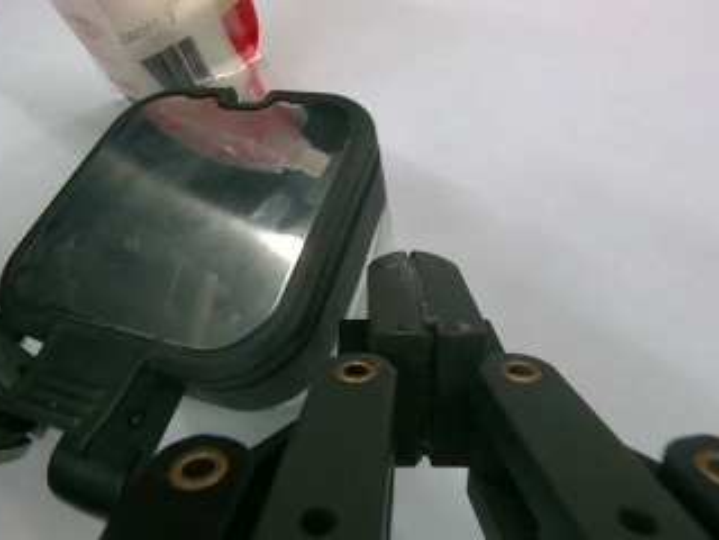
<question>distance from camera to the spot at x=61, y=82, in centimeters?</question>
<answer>It's roughly 31.5 centimeters from the lens.</answer>
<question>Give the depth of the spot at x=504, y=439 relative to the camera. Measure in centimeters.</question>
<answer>The depth is 6.1 centimeters.</answer>
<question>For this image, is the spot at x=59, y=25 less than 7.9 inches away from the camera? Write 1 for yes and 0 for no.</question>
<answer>0</answer>
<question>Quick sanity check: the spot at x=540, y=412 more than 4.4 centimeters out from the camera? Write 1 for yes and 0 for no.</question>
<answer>1</answer>
